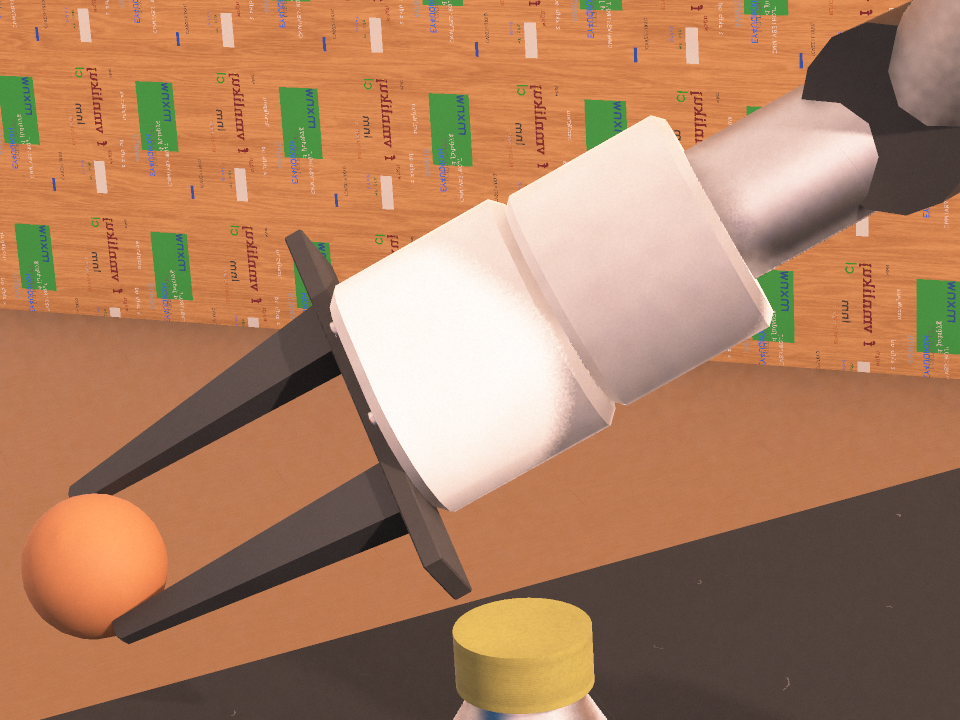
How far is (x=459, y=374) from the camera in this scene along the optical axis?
78.3cm

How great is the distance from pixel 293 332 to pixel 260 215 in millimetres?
2783

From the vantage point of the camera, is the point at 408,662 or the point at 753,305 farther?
the point at 408,662

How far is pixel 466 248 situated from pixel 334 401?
2599mm

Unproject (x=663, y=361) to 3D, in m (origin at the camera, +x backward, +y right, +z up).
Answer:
(-0.790, 0.051, 0.000)

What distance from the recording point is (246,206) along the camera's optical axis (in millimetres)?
3606

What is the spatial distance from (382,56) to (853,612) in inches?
100.45

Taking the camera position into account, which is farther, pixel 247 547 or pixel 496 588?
pixel 496 588

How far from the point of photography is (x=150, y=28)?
11.702ft

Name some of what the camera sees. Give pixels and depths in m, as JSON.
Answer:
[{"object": "ball", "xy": [92, 564], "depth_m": 0.809}]

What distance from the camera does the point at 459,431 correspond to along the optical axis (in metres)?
0.784

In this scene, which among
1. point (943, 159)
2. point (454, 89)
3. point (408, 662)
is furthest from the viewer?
point (454, 89)

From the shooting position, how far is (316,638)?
2777mm

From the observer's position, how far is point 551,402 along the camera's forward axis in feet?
2.570

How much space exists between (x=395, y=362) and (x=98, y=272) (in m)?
2.970

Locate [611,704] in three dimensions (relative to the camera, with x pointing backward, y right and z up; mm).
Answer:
(-914, 43, -112)

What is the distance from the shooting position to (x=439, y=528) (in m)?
0.795

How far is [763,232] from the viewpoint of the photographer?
2.583ft
